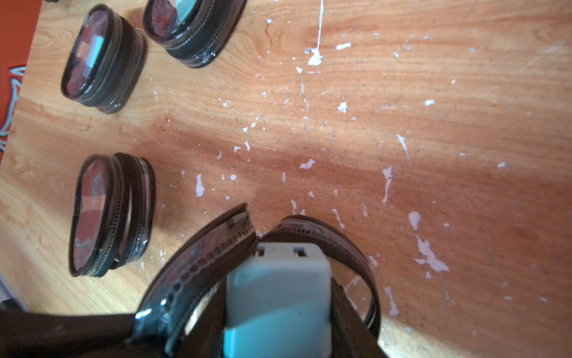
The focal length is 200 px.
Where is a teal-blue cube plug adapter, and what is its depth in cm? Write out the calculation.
Pixel: (278, 279)
Edge pixels: (226, 300), (331, 300)
Size in the image = 331 − 226 = 105 px
Real size ≈ 3.9 cm
Distance = focal length × real size ÷ size in the image = 200 × 3.9 ÷ 105 = 7.4 cm
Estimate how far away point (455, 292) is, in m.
0.11
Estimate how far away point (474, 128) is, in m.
0.11
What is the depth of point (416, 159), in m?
0.12
